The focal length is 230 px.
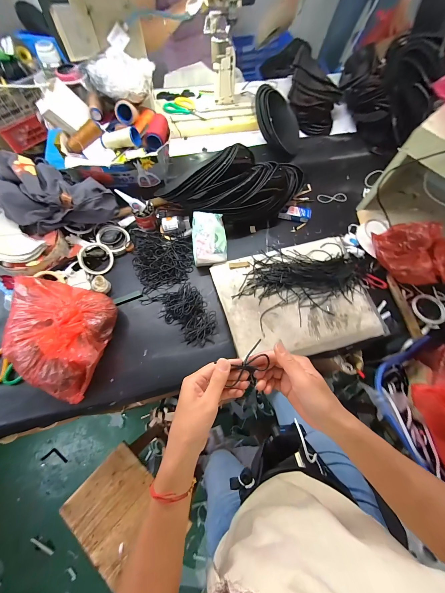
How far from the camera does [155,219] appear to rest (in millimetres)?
741

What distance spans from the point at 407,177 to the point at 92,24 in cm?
109.7

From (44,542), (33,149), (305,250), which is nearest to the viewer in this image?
(305,250)

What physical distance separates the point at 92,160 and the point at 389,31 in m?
1.824

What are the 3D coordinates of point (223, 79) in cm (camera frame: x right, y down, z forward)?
(0.3, -74.5, 78.9)

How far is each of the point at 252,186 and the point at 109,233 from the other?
0.456m

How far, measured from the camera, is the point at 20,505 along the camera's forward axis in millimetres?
1065

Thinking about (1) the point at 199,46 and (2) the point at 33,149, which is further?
(2) the point at 33,149

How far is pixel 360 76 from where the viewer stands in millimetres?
888

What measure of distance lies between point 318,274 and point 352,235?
0.238 meters

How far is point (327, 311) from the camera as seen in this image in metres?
0.637

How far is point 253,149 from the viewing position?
80.7 cm

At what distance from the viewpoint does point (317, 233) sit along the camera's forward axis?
76.7 centimetres

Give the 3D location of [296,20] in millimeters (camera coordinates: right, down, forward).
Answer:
(545, -2026, 1688)

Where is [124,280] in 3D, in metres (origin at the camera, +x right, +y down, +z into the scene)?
(-0.305, -0.048, 0.717)

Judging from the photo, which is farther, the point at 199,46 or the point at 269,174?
the point at 199,46

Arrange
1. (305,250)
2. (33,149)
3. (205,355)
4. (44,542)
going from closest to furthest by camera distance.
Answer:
(205,355) → (305,250) → (44,542) → (33,149)

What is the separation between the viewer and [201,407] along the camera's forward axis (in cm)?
26.0

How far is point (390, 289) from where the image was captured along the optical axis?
672mm

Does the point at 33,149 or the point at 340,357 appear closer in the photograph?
the point at 340,357

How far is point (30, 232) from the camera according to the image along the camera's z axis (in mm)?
690

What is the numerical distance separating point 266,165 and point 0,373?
2.949 feet

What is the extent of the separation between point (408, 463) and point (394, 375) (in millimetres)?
617
